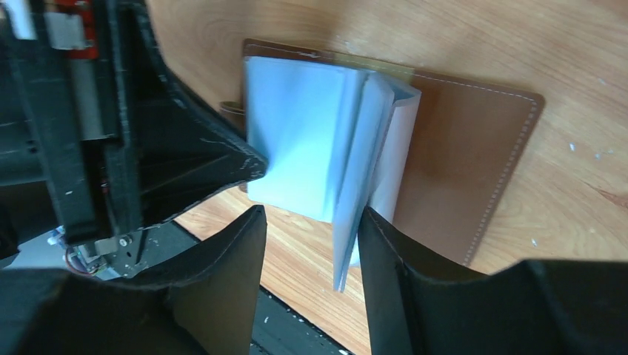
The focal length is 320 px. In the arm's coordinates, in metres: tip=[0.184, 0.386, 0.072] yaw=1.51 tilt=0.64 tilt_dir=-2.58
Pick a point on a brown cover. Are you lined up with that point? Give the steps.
Brown cover: pixel (476, 118)
Spot straight below the gripper: (331, 180)
Error right in the picture ≈ 0.072 m
Error up in the picture ≈ 0.039 m
Picture right, in the arm's axes = (cos(yaw), sin(yaw)) = (cos(1.51), sin(1.51)) = (0.061, 0.998)
Picture up, in the arm's axes = (-sin(yaw), cos(yaw)) = (-0.998, 0.061)
Move = error right · picture right + error up · picture up = 0.072 · (0.061, 0.998) + 0.039 · (-0.998, 0.061) = (-0.035, 0.074) m
New position = tip + move = (0.184, 0.386) + (-0.035, 0.074) = (0.149, 0.460) m
Length of the move = √((-0.035)² + 0.074²) = 0.082 m
Lined up (within 0.02 m)? 0.082 ≥ 0.02, so no
